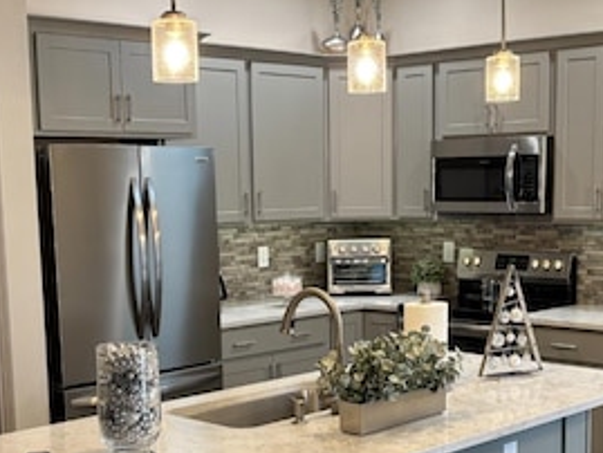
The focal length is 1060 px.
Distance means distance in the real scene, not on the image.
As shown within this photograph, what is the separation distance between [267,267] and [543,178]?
1.75m

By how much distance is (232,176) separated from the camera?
5809 millimetres

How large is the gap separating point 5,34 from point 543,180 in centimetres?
275

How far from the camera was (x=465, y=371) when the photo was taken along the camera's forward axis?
3.78 m

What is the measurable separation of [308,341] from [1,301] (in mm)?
1964

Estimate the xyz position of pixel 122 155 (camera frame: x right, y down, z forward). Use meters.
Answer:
(-0.79, -0.30, 4.75)

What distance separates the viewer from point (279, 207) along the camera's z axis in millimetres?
6059

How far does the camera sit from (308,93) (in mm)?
6268

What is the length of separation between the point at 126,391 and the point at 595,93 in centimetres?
353

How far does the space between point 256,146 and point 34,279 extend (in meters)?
1.86

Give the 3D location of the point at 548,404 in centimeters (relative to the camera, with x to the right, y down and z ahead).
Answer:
(77, 55, 323)

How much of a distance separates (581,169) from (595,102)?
339 mm

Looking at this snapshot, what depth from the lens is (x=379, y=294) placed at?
6323mm

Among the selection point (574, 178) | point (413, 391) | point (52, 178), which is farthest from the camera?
point (574, 178)

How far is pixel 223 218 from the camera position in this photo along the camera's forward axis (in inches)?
226

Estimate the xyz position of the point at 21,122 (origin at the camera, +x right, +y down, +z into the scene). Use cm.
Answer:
(-114, -42, 444)

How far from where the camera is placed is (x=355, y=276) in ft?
20.9

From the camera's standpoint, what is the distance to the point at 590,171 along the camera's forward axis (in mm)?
5364

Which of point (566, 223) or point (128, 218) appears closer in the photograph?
point (128, 218)

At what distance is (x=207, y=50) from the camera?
226 inches

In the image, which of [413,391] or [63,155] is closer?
[413,391]

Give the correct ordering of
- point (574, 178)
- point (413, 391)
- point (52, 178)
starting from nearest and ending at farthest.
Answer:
point (413, 391)
point (52, 178)
point (574, 178)

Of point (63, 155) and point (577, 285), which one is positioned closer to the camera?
point (63, 155)
